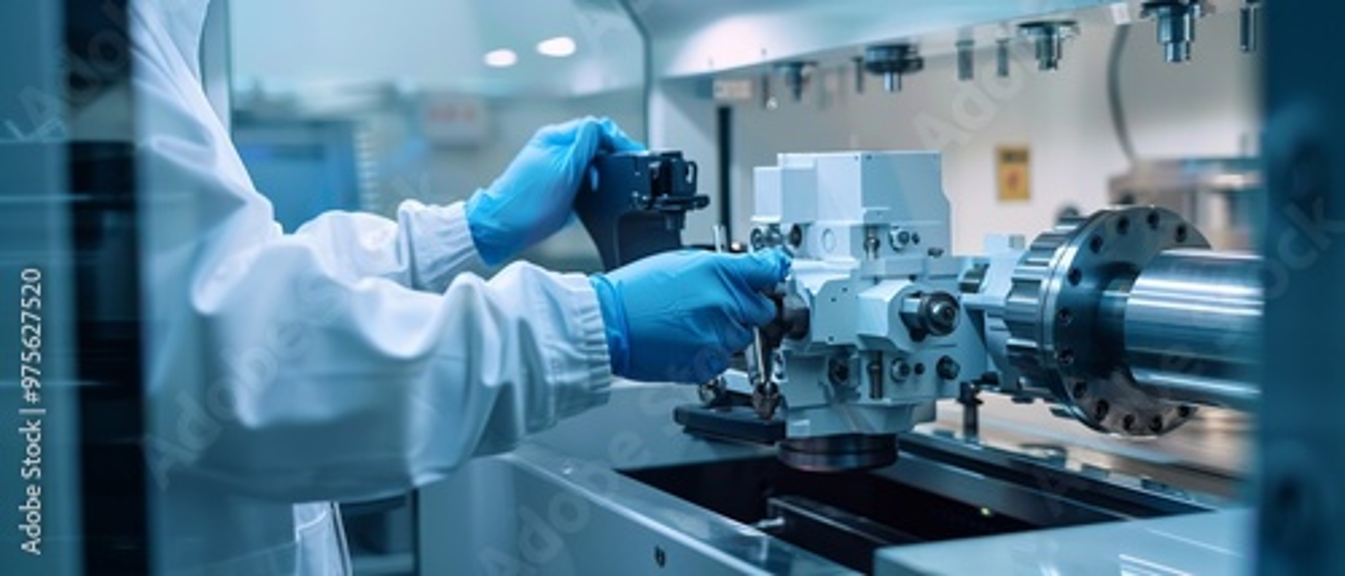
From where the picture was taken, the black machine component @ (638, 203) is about 6.9 feet away.
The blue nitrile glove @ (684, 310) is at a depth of 6.1 feet.
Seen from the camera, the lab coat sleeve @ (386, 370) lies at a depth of 5.5 feet.
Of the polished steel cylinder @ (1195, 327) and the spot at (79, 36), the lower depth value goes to the spot at (79, 36).
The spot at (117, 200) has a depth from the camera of 4.6 feet.
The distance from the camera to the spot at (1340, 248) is 3.8 feet.
